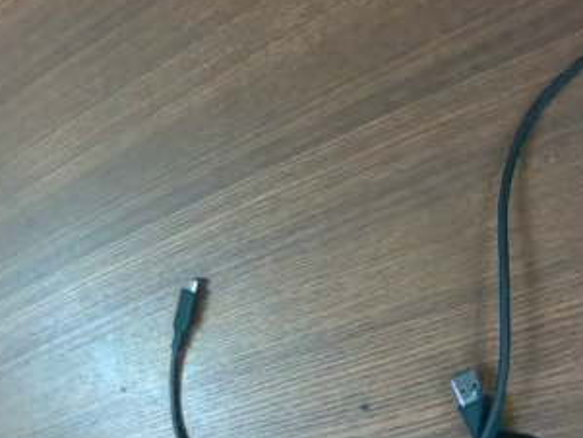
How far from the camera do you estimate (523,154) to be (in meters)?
0.303

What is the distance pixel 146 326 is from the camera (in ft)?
1.186

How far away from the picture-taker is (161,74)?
15.03 inches

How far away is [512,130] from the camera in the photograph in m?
0.306

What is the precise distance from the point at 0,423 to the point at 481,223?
32.2 cm

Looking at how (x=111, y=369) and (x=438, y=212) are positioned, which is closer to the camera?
(x=438, y=212)

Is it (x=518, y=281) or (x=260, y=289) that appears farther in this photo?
(x=260, y=289)

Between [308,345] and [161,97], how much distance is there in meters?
0.173

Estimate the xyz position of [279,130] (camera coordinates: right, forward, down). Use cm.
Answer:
(-0.8, 34.8, -4.8)

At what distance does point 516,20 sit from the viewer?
312 millimetres

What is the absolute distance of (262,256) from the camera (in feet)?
1.119

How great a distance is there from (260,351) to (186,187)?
10.4 centimetres

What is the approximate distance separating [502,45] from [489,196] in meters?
0.072

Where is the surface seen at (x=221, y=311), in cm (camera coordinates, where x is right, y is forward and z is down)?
(-3.9, 34.5, 5.1)

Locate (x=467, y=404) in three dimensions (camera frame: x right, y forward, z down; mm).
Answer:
(76, 289, 82)

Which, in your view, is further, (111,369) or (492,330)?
(111,369)

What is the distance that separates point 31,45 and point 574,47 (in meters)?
0.336

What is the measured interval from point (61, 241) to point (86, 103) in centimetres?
9.2

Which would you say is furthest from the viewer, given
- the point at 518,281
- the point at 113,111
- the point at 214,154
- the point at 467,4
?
the point at 113,111

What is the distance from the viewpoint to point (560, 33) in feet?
0.998

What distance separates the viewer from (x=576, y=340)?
0.934ft

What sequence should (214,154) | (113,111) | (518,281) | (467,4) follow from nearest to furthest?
(518,281) → (467,4) → (214,154) → (113,111)

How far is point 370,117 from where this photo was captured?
331mm
